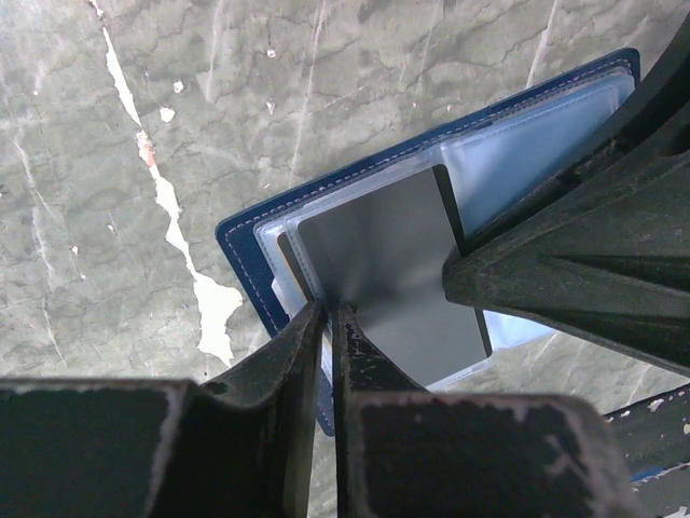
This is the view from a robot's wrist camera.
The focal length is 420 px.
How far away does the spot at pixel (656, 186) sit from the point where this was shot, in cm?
roughly 10.2 cm
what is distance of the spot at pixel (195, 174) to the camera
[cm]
roughly 13.3 cm
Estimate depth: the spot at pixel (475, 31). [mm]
roughly 136 mm
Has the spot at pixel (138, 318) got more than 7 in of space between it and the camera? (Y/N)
N
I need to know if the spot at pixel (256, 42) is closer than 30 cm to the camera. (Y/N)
Y
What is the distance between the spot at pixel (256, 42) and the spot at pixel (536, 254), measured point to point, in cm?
roughly 10.6 cm
